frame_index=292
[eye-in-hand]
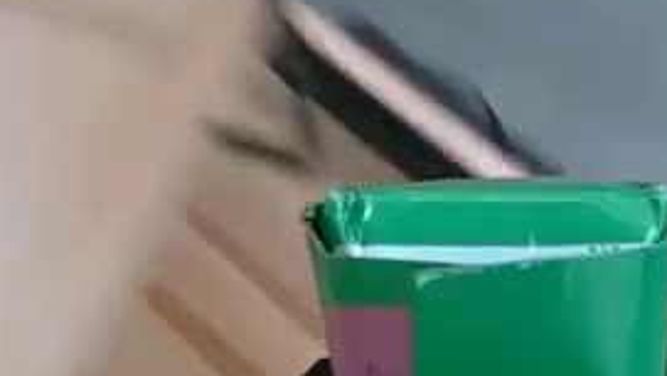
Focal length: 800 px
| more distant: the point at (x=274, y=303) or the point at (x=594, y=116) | point at (x=594, y=116) |
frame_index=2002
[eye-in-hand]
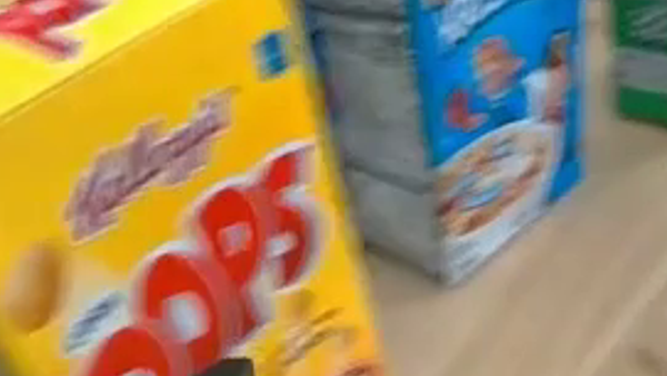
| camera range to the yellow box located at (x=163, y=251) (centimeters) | 13.0 |
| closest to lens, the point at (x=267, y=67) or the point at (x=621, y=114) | point at (x=267, y=67) |
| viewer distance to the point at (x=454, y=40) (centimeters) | 20.9 |
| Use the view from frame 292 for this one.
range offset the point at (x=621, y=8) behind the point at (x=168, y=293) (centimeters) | 107.9 |
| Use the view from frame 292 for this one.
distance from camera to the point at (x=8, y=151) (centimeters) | 28.8 |
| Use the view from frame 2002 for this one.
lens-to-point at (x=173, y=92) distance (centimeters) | 12.6 |
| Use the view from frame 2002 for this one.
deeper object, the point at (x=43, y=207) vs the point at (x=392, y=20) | point at (x=392, y=20) |
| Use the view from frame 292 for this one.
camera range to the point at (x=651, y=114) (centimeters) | 138.8 |
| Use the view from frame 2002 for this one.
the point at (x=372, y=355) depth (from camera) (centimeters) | 18.0 |
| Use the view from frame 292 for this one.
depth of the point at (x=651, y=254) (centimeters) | 6.9 |
